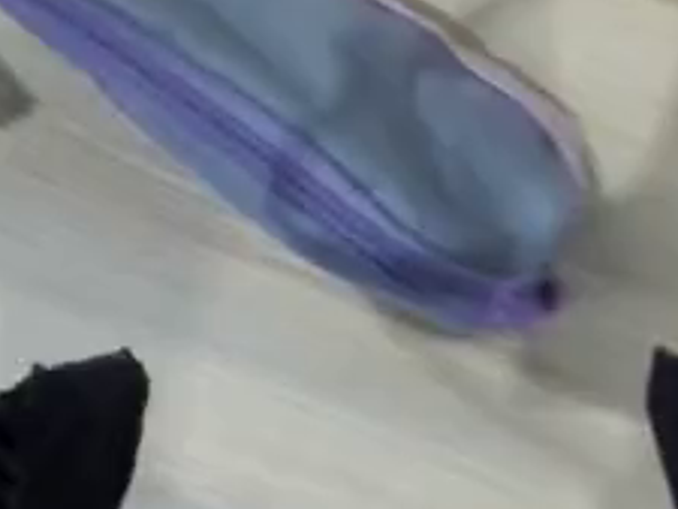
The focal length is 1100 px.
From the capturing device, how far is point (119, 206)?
1.358 ft

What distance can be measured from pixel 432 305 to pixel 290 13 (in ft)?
0.301

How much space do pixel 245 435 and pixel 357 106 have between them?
167mm

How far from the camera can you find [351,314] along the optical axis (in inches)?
15.95

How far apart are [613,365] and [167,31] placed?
0.197 meters

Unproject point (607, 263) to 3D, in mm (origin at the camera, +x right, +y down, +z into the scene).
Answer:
(94, 3, 382)

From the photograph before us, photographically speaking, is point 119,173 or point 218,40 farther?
point 119,173

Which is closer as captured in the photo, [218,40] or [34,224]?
[218,40]

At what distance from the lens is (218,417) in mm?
425

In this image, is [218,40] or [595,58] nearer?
[218,40]

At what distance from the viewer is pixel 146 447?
0.434 m

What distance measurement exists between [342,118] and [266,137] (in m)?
0.021

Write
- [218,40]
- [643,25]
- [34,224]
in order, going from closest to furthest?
[218,40] < [643,25] < [34,224]

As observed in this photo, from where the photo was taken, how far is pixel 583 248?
38.3cm

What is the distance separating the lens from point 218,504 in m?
0.433

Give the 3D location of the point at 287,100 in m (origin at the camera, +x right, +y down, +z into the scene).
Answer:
(-0.013, -0.041, 0.296)

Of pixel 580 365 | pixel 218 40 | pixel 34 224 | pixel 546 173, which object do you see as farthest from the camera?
pixel 34 224

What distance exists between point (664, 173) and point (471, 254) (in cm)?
10.4

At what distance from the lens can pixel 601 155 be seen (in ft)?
1.227

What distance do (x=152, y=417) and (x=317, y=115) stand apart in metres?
0.179

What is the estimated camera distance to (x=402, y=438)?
1.351 feet

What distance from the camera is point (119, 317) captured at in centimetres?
42.4

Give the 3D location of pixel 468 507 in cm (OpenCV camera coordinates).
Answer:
(4.9, 9.6, 41.3)
